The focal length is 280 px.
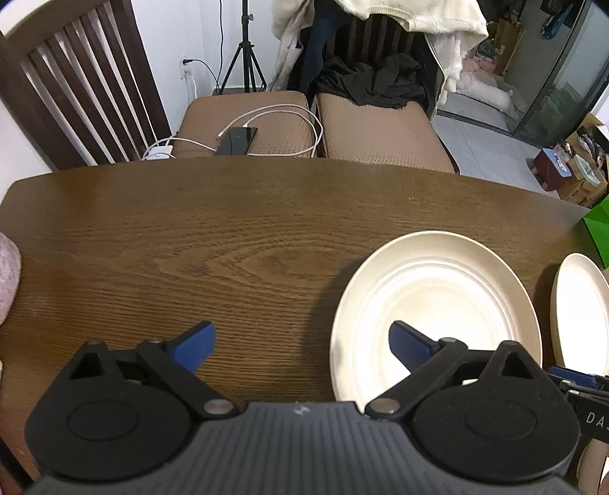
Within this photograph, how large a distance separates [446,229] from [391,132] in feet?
1.85

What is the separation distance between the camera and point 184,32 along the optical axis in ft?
2.65

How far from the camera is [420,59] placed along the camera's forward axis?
739 mm

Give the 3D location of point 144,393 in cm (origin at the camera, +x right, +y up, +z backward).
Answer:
(-4.0, -3.5, -5.7)

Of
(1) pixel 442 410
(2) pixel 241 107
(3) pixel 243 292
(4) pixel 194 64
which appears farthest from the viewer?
(4) pixel 194 64

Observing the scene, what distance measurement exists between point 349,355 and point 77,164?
1.759 feet

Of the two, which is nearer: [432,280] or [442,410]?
[442,410]

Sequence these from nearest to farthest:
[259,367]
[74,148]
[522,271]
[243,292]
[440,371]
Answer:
1. [440,371]
2. [259,367]
3. [243,292]
4. [522,271]
5. [74,148]

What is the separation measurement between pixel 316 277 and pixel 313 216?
58 mm

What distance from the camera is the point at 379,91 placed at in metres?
0.75

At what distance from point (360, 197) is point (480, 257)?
0.13 metres

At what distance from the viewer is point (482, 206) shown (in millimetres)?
280

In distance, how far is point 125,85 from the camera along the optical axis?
488mm

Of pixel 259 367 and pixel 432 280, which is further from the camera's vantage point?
pixel 432 280

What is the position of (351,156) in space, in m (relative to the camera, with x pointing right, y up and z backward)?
(0.119, 0.237, -0.661)

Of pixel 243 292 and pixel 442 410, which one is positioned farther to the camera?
pixel 243 292

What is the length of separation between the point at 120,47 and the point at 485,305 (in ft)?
2.64

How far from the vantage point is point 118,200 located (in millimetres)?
242

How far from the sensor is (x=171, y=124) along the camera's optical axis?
0.85 metres

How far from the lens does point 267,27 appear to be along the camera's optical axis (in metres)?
0.94

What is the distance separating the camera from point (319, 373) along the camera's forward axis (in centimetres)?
18.9

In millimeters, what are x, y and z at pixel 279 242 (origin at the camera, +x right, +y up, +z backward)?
(-20, 9, -235)

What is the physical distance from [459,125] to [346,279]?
2.01 m
